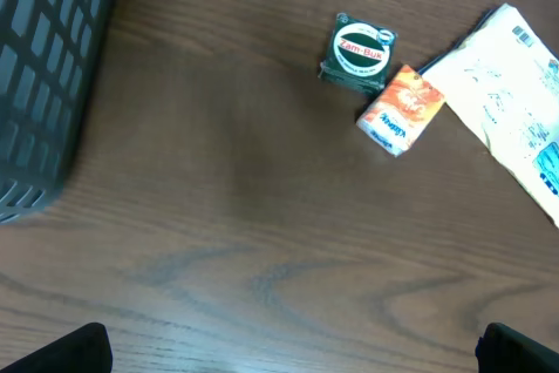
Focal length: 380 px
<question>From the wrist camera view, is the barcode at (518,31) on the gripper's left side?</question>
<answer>No</answer>
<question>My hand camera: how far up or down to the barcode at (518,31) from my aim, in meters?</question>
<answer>0.069 up</answer>
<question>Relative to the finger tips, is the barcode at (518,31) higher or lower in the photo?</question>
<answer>Higher</answer>
